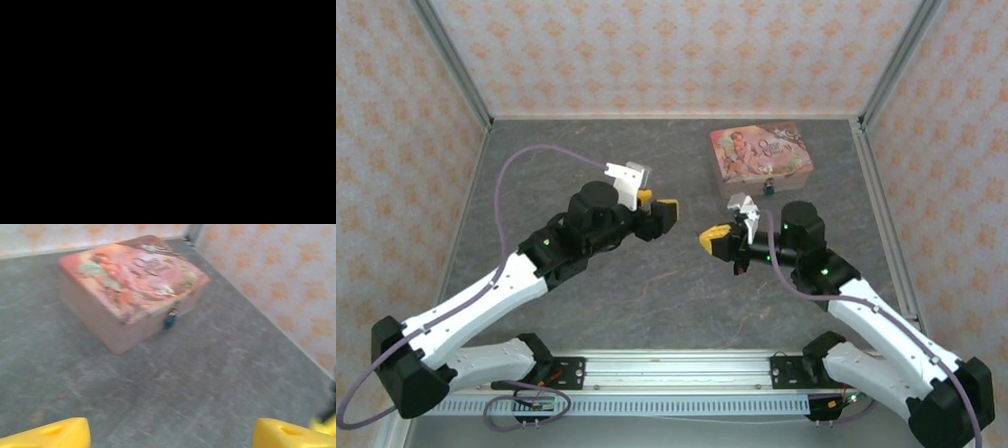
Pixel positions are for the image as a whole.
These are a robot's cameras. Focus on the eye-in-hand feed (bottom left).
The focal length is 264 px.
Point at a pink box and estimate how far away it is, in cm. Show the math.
Pixel: (132, 279)
Edges: (97, 247), (170, 326)
Size in pixels = √((170 − 97)² + (326 − 247)²) = 108 px
Real size ≈ 20.3 cm
Depth = focal length × real size / size in pixels = 264 × 20.3 / 108 = 49.6 cm
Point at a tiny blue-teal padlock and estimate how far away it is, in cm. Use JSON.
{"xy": [170, 321], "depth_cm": 50.2}
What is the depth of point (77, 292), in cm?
44.1
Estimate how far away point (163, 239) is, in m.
0.781
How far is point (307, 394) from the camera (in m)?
0.538
